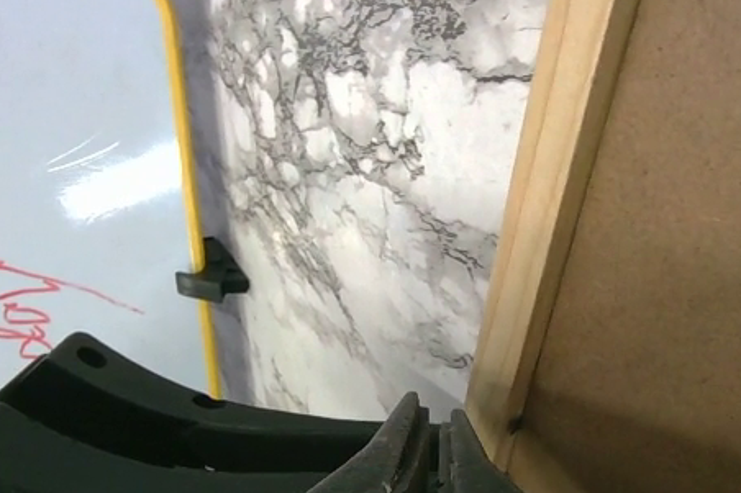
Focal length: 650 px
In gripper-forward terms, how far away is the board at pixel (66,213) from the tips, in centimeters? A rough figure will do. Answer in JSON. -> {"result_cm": 22}
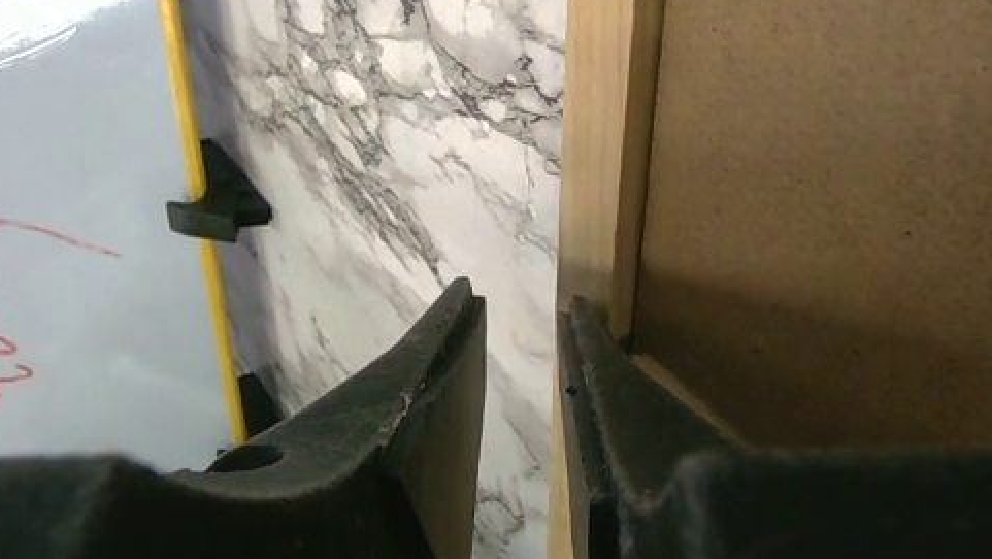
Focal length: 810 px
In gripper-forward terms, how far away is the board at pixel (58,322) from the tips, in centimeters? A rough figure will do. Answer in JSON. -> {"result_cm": 12}
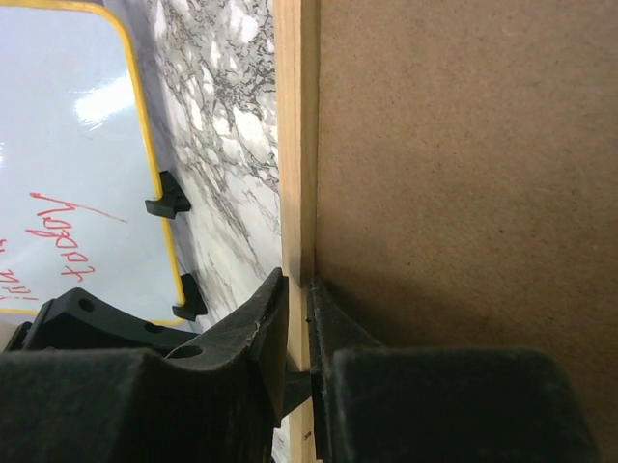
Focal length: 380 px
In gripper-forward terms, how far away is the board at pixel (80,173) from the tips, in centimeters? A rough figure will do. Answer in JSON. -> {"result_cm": 19}
